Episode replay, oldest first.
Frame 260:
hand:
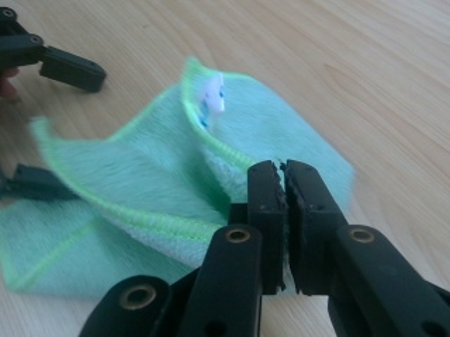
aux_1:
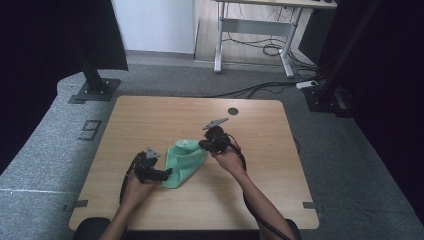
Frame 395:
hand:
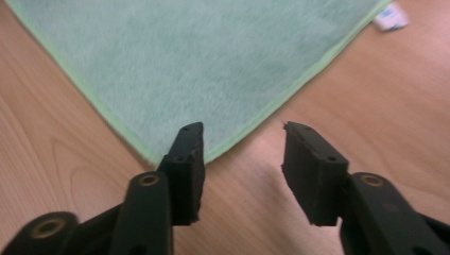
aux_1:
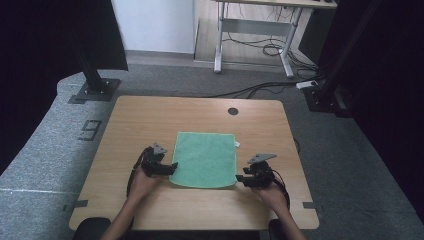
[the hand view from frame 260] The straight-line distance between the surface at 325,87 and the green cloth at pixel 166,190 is 5.3 inches.
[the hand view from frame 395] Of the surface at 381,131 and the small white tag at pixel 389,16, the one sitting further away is the small white tag at pixel 389,16.
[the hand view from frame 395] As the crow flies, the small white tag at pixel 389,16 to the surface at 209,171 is 7.0 inches.
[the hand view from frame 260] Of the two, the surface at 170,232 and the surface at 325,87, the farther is the surface at 325,87.
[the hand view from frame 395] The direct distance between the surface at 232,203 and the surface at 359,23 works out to 6.3 inches.
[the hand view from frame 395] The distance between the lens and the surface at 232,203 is 5.1 inches.
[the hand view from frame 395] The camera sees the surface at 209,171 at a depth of 5.4 inches.
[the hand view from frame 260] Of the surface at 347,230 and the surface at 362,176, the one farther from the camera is the surface at 362,176.
